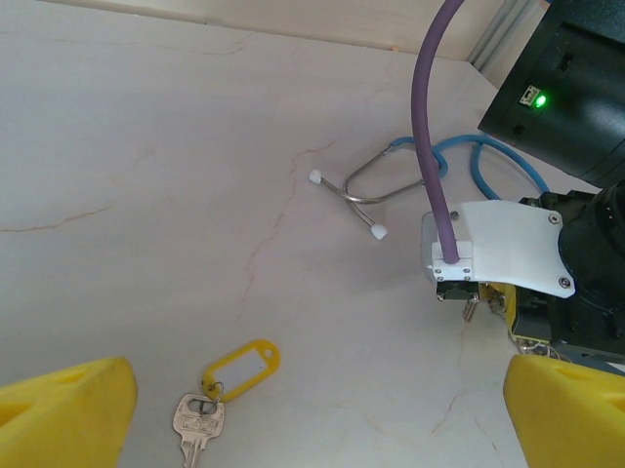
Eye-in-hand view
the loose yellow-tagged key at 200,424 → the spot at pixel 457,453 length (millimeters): 153
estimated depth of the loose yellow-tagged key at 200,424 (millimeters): 194
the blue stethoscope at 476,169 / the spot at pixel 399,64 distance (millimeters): 236
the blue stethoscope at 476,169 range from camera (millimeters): 450
